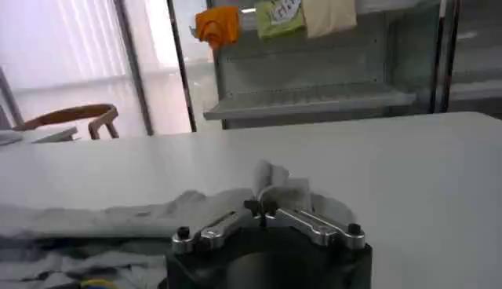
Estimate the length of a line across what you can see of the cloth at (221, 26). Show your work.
Real span ≈ 18.7 cm
Opposite edges: (196, 30), (239, 25)
Apparent span = √((239 - 196)² + (30 - 25)²) = 43 px
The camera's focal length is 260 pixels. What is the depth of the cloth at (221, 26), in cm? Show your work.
Distance from the camera = focal length · real span / apparent span = 260 · 18.7 / 43 = 113.1 cm
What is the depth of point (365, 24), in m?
1.289
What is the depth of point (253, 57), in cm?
143.7
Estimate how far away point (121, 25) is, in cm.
174.7
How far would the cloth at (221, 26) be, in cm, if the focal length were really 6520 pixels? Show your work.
Distance from the camera = focal length · real span / apparent span = 6520 · 18.7 / 43 = 2835.4 cm
